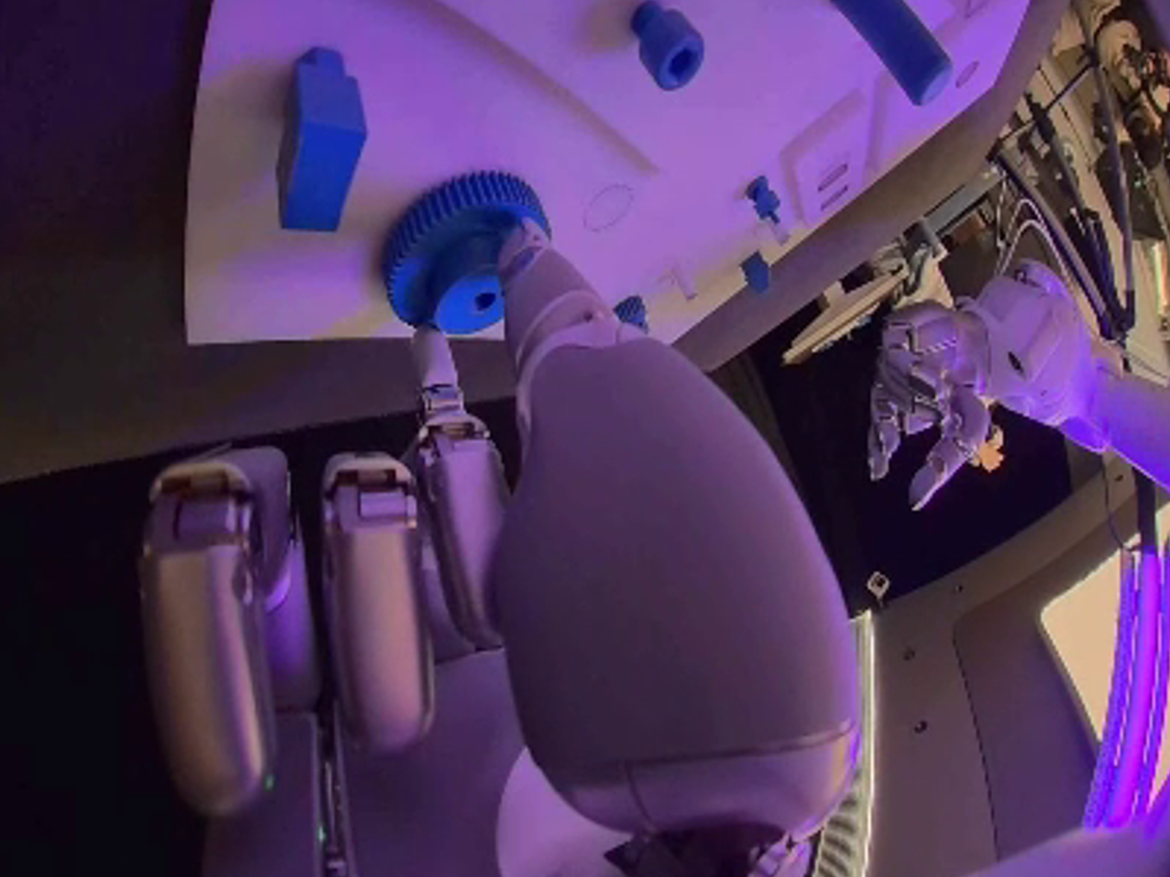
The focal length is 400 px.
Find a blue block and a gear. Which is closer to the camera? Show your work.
Blue block: at (318, 139), depth ≈ 5.6 cm
Gear: at (461, 250), depth ≈ 11.9 cm
Depths: 5.6 < 11.9
Closer to the camera: blue block
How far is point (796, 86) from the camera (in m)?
0.12
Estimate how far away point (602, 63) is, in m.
0.08
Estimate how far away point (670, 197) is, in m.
0.17
